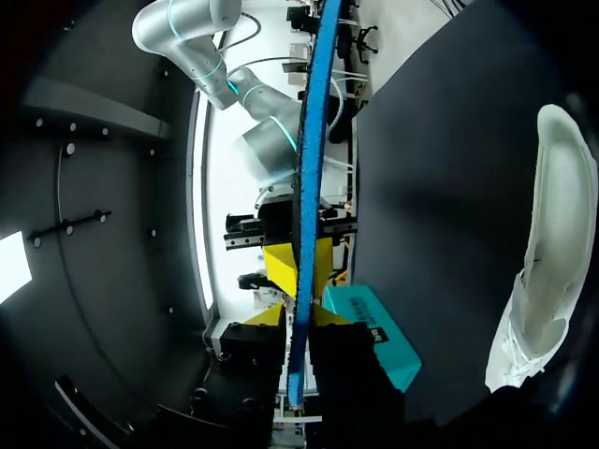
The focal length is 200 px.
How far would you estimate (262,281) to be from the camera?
8.426ft

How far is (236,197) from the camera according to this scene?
3052 mm

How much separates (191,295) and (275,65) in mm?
4416

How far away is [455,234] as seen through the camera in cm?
26.3

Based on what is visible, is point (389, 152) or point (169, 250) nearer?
point (389, 152)

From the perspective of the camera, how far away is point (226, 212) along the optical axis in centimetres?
310.6

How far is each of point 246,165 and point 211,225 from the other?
10.350ft

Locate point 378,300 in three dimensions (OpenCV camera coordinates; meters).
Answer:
(0.253, 0.224, 0.557)

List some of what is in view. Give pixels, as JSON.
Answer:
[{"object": "shoe", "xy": [552, 253]}]

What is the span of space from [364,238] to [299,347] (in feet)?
2.263

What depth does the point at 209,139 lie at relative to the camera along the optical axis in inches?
112.31

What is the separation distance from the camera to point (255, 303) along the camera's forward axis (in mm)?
3463

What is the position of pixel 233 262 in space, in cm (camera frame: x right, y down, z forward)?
(-112.1, 57.4, 328.9)

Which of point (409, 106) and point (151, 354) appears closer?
point (409, 106)

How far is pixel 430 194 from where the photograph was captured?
336 millimetres

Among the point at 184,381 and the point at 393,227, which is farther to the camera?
the point at 184,381

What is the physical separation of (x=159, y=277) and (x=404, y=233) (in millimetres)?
3551

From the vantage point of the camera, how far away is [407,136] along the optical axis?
0.395 meters
